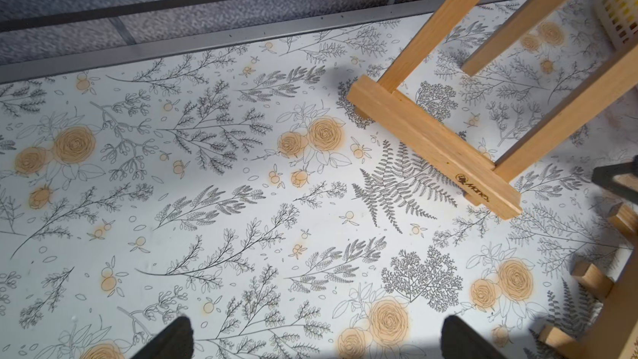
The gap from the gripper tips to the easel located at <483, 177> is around 22 cm.
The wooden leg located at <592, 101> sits 24 cm from the gripper's fingertips.
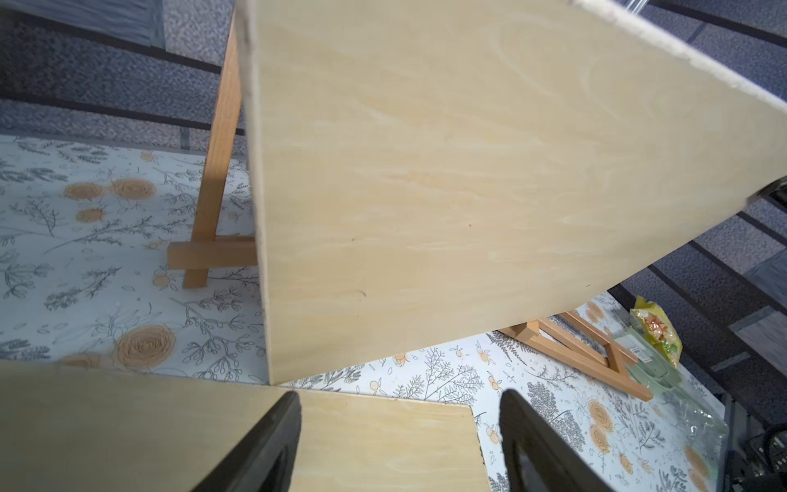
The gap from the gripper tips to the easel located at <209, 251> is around 24 cm.
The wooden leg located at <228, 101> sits 27 cm from the gripper's fingertips.
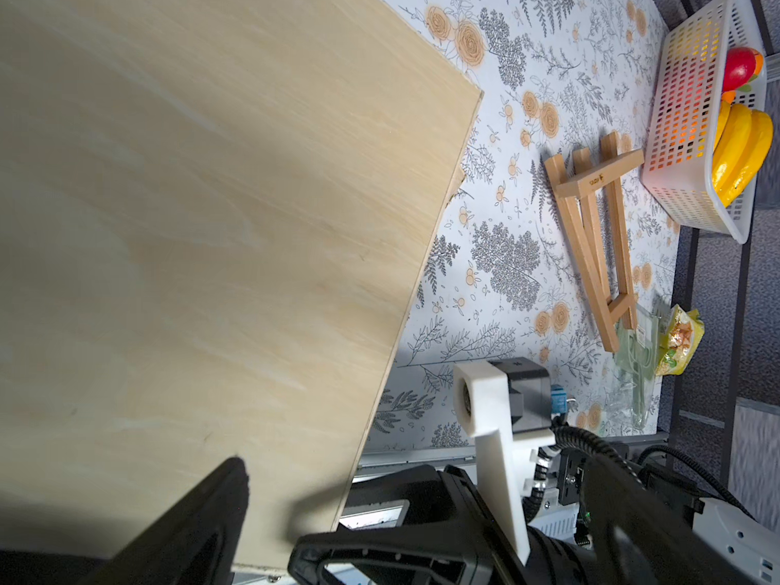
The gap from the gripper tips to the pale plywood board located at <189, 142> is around 15 cm.
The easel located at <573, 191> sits 38 cm from the gripper's fingertips.
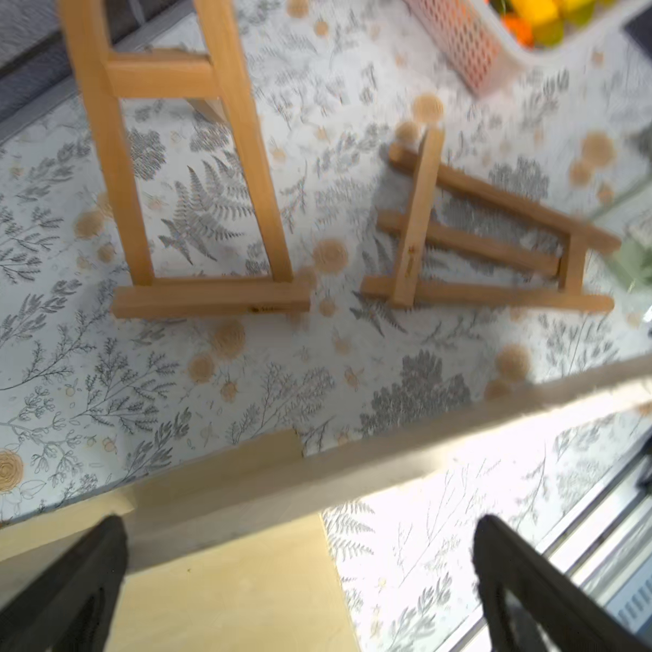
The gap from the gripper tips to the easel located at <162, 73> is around 24 cm.
